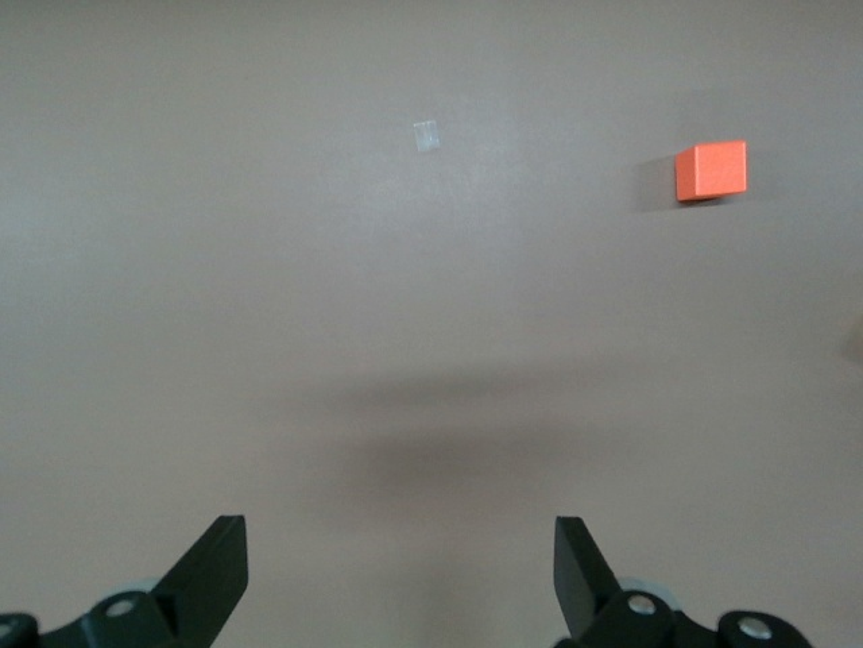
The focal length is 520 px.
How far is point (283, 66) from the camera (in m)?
0.556
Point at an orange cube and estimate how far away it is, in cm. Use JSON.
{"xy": [711, 169], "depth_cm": 51.1}
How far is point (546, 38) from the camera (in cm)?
54.1
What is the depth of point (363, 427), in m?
0.608
